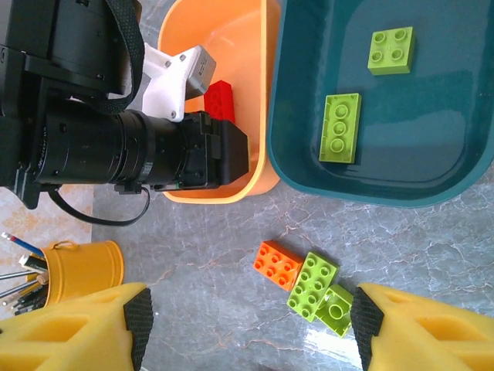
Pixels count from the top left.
Q: Using only one horizontal arrow key, which one, right or left, walks a crosshair from the green square brick at x=394, y=45 onto the orange brick at x=276, y=263?
A: left
Q: If the image's left-right axis were kept as is, which side of the green square brick at x=394, y=45 would the orange brick at x=276, y=263 be on: right or left?
A: left
Q: If you index the photo as a matrix with rows counted from the top, does the green square brick at x=394, y=45 sit in a later row than the orange brick at x=276, y=263?
A: no
